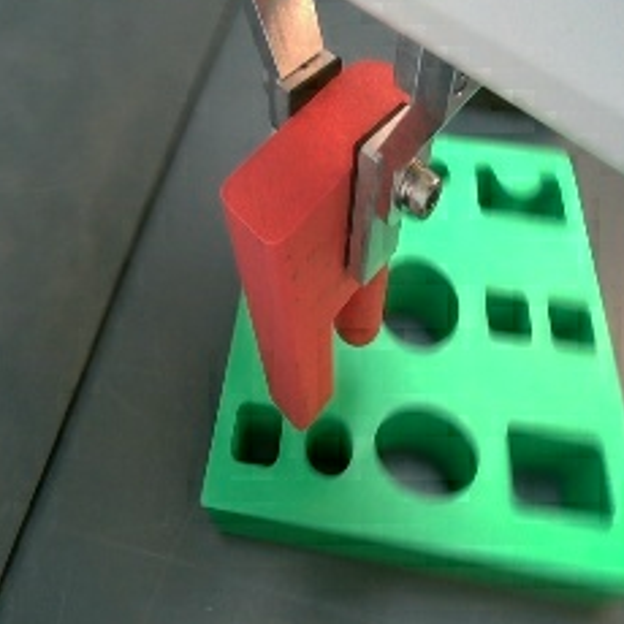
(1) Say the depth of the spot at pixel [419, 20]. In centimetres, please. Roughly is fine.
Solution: 7
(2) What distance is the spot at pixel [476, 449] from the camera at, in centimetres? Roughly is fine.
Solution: 23
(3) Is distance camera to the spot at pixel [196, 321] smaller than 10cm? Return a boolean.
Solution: false
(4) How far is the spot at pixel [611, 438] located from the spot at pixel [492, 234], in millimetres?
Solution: 117
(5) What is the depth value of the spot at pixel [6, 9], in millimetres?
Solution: 291
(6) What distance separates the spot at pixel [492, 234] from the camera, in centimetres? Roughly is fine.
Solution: 29
